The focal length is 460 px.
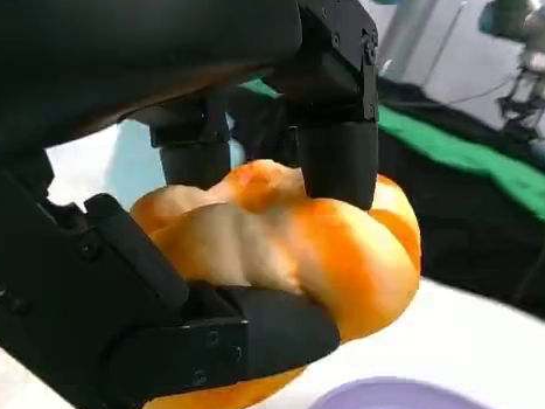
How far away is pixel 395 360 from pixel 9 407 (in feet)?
0.787

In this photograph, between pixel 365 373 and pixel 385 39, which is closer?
pixel 365 373

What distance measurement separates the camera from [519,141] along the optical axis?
3.402 feet

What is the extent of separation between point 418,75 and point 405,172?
4.613ft

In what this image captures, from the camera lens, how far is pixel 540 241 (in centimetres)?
63.2

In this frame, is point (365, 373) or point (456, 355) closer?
point (365, 373)

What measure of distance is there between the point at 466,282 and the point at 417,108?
0.408 meters

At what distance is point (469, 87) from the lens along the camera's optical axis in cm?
180.6

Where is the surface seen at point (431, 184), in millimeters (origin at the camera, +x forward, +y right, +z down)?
(645, 228, -29)

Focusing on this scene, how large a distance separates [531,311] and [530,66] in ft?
1.931

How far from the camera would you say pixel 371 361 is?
0.324 m

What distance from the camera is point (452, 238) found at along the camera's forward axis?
648 millimetres

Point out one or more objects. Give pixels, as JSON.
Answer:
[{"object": "roll", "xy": [281, 261]}]

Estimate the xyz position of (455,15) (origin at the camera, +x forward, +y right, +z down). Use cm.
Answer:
(177.5, 74.5, -77.1)

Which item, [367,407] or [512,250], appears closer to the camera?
[367,407]

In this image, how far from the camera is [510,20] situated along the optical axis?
3.058 ft

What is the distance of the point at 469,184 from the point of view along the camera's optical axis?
643mm

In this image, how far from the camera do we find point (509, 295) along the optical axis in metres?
0.648
